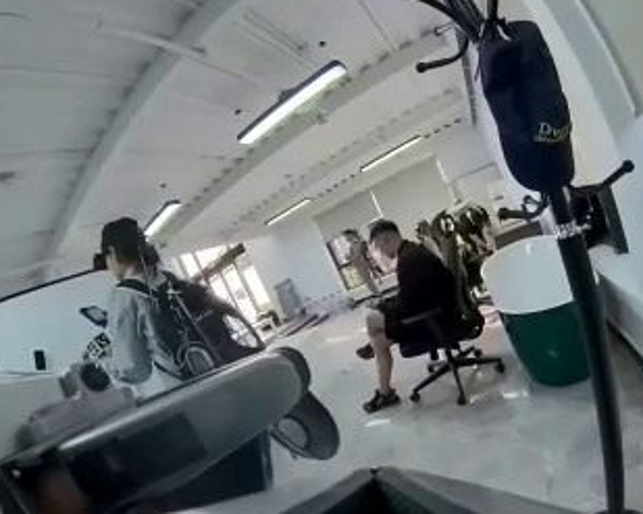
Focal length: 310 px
Can you tell how far the point @ (527,107) is from the camera? Reply in plain English.

Looking through the camera, the point @ (527,107) is about 0.40 m away.

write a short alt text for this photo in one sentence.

a tilted view of a bright white room with a person seated on the right and another standing on the left wearing a backpack.

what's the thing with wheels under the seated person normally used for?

sitting at a desk

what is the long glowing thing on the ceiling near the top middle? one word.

light

